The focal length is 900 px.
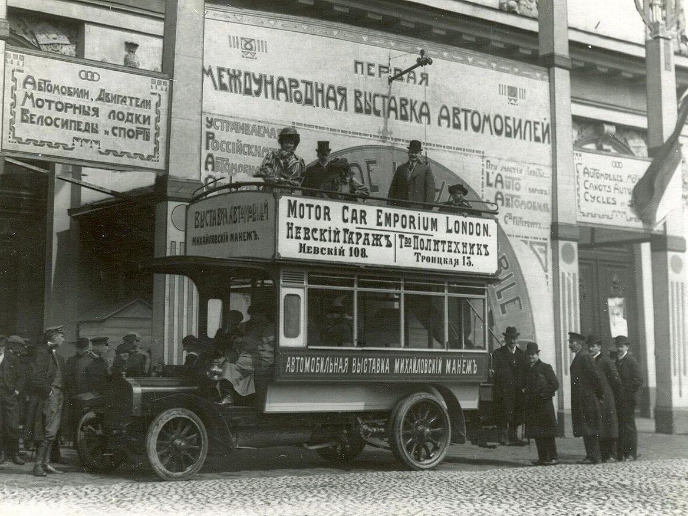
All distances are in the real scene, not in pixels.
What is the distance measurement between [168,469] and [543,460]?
17.0ft

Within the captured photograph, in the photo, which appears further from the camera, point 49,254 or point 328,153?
point 49,254

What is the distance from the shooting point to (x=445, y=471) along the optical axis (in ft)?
34.8

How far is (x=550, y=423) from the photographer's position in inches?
456

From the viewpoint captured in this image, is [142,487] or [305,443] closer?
[142,487]

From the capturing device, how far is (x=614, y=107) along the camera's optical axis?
19.9 m

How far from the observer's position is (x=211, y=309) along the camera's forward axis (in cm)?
1146

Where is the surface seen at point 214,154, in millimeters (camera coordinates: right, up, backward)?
(-1785, 1427, -12394)

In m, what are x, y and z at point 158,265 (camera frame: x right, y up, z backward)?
(-2.01, -0.08, -9.75)

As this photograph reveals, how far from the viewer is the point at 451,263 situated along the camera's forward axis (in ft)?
36.5

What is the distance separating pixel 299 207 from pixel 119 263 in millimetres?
5435

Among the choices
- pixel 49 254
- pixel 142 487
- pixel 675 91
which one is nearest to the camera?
pixel 142 487

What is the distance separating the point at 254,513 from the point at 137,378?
2.33 meters

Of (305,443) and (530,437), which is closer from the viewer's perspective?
(305,443)

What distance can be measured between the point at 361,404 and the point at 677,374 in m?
9.30

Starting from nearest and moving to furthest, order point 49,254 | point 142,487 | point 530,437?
point 142,487
point 530,437
point 49,254

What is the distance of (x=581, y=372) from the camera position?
1213 cm

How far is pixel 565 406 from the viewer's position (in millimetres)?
15767

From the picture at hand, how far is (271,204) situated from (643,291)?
1294 cm

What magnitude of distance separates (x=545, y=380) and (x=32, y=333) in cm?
792

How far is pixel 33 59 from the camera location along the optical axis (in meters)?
10.9

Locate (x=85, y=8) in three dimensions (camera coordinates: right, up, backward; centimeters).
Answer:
(-418, 403, -1449)

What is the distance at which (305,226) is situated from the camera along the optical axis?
995cm
